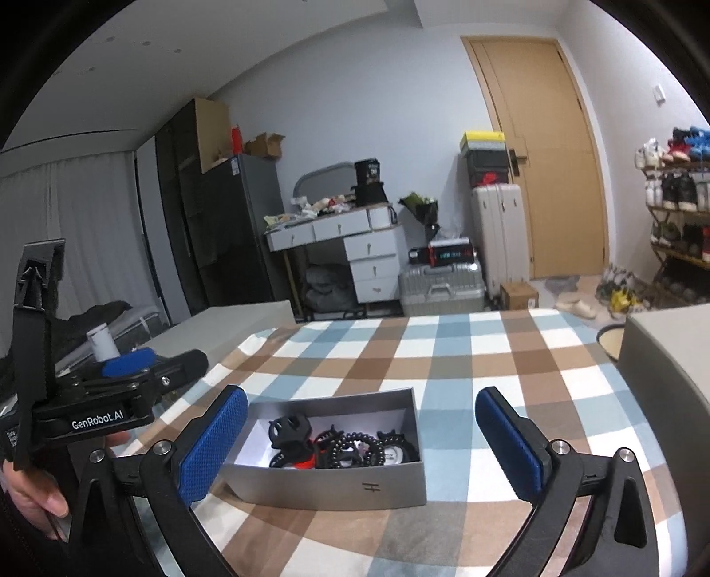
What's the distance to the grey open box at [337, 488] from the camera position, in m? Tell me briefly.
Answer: Maybe 0.18 metres.
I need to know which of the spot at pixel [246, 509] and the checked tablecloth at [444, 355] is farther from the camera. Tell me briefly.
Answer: The checked tablecloth at [444, 355] is farther.
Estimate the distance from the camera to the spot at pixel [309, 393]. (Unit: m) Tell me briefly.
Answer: About 0.39 metres from the camera.
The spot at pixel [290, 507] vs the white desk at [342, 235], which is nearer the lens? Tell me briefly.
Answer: The spot at pixel [290, 507], it seems.
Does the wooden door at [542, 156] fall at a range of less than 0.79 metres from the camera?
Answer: Nope
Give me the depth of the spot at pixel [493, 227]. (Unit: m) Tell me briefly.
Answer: The depth is 1.41 metres.
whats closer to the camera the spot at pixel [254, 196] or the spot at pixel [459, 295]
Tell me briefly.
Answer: the spot at pixel [459, 295]
